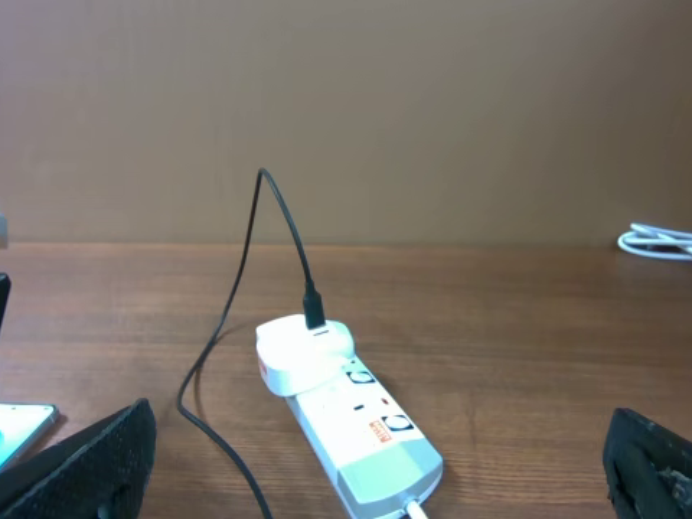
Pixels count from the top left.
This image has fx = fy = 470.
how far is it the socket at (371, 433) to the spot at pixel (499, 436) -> 9.8cm
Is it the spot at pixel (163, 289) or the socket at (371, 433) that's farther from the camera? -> The spot at pixel (163, 289)
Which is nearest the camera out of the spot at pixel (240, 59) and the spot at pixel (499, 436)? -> The spot at pixel (499, 436)
